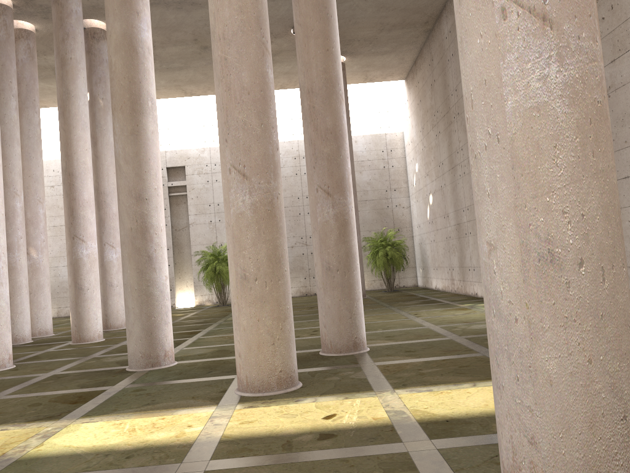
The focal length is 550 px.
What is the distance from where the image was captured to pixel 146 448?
5045 mm

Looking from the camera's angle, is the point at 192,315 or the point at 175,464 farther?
the point at 192,315

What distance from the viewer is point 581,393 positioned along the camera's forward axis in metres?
2.84

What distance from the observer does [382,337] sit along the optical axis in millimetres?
11005

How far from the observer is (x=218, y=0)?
23.3 feet

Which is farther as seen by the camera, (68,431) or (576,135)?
(68,431)

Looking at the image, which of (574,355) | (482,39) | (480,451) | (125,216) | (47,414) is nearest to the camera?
(574,355)

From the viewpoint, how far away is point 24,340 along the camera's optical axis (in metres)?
16.2

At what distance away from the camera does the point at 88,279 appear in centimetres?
1480

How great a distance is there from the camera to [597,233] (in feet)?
9.49

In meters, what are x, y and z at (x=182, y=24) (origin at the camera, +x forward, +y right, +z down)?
(19.48, -4.73, -7.55)

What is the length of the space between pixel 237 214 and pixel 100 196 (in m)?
13.0

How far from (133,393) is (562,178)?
6535 millimetres

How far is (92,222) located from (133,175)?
625 cm

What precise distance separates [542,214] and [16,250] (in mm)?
16692

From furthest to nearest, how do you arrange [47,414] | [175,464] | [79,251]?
[79,251], [47,414], [175,464]

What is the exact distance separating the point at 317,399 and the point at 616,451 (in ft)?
12.8

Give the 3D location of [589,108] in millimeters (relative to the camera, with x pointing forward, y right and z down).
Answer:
(2942, 1478, -688)

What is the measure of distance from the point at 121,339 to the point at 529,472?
44.5ft

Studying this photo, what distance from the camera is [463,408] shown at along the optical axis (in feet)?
17.9

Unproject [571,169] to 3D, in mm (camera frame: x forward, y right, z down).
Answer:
(2898, 1361, -355)

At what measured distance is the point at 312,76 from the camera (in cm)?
953
